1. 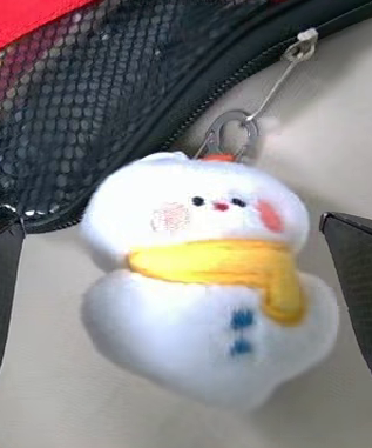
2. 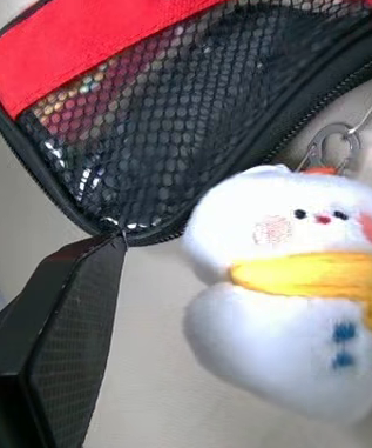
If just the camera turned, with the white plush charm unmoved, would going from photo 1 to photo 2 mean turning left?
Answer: yes
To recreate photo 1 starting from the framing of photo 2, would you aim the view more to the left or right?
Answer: right
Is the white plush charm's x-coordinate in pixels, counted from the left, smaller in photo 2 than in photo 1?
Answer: no
